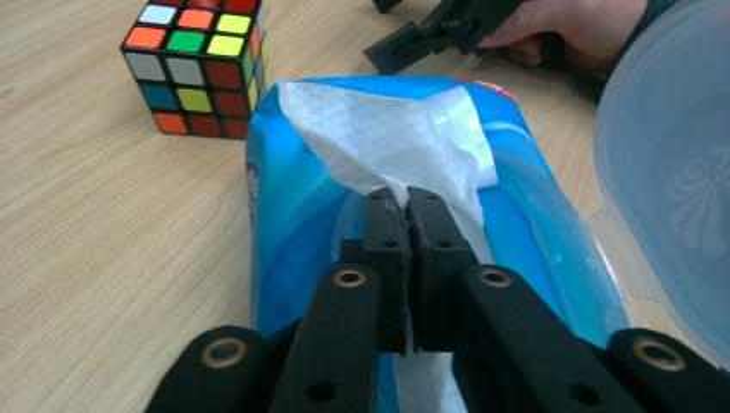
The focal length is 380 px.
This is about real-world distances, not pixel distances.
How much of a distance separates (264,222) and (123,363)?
9.3 centimetres

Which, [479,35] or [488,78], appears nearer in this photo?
[479,35]

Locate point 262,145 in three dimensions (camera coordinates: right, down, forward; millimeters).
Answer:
(-39, -23, 141)

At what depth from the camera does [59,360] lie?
15.0 cm

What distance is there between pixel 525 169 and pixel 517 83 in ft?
0.54

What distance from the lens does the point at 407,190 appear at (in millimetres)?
107

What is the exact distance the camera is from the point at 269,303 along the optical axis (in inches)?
4.38

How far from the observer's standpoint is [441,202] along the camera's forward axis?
0.10 metres

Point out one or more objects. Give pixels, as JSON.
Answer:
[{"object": "white wipe", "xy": [388, 136]}]

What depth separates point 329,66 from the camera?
26.5 cm

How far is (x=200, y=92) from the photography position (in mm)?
190

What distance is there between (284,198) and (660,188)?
0.11 metres

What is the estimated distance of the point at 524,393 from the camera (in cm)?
4.9

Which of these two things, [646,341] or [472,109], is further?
[472,109]

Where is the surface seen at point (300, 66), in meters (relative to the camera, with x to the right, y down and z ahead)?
(-0.045, -0.099, 0.262)

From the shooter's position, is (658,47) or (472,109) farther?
(472,109)

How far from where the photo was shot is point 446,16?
0.723ft
